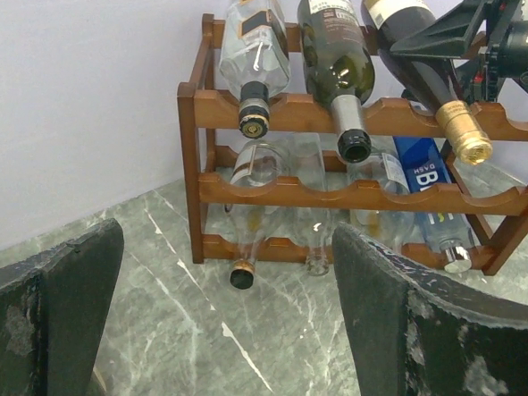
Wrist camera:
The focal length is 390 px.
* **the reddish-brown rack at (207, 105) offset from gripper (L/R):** Left by 3 centimetres.
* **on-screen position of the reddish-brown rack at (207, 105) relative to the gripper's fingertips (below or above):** Above.
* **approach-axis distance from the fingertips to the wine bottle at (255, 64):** 27 centimetres.
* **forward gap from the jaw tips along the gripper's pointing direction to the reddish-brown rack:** 22 centimetres.
